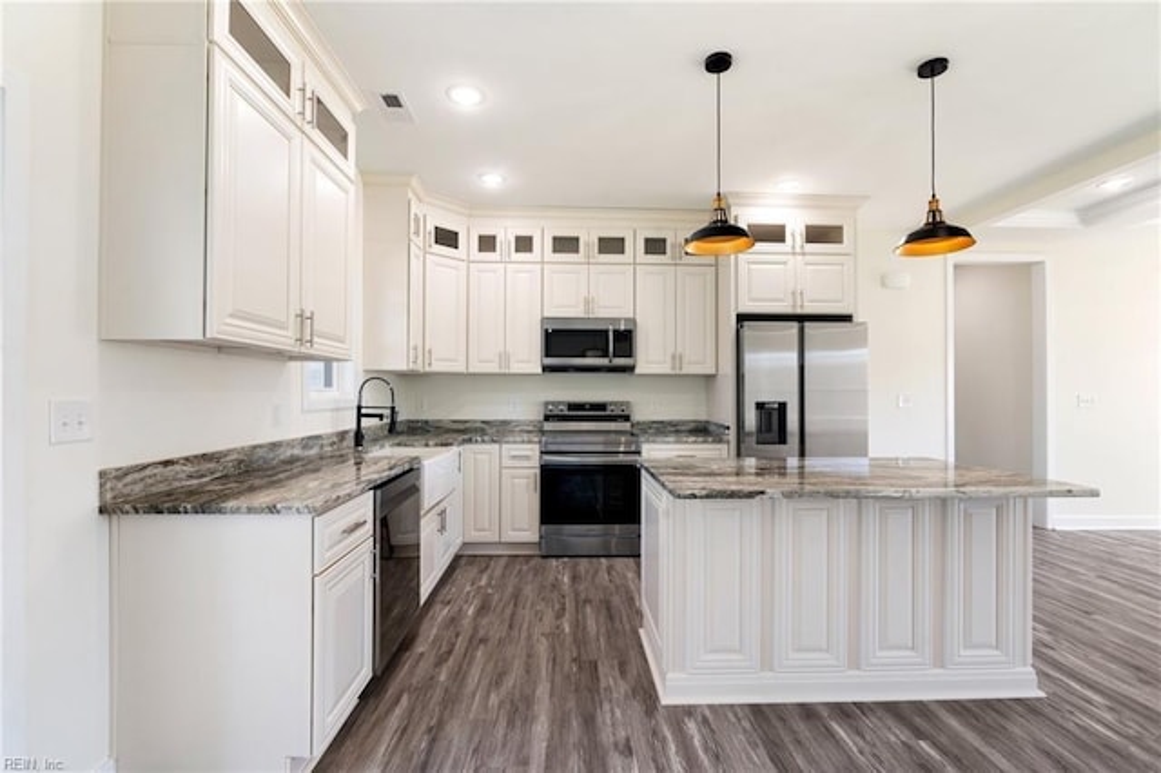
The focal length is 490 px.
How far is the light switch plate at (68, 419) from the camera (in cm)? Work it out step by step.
Endpoints: (71, 399), (71, 443)
Actual size: about 12.3 cm
Apparent size = 443 - 399 = 44 px
Depth = focal length * actual size / apparent size = 490 * 12.3 / 44 = 137.0 cm
